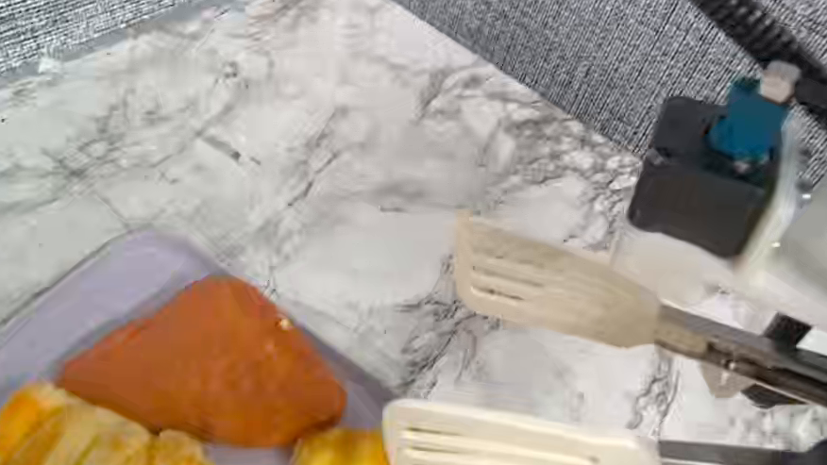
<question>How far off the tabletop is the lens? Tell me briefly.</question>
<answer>The camera is at 341mm.</answer>
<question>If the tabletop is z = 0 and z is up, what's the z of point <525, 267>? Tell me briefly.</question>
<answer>It's 144mm up.</answer>
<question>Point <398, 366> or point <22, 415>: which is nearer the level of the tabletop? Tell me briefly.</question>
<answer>It's point <398, 366>.</answer>
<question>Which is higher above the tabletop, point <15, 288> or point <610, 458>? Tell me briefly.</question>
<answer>Point <610, 458> is higher.</answer>
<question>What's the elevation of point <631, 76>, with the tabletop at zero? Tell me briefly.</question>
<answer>It's 28mm up.</answer>
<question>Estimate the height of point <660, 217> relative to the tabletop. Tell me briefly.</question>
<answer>It's 229mm up.</answer>
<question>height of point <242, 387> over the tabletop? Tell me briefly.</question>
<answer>It's 41mm up.</answer>
